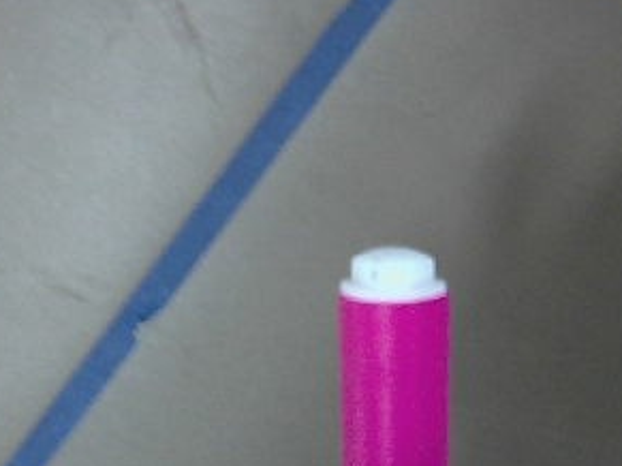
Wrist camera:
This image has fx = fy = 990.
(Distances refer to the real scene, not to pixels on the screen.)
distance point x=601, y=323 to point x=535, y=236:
1.3 inches
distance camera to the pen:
5.6 inches
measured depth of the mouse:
Not in frame
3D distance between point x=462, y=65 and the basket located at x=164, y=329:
Not in frame
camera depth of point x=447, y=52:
10.5 inches
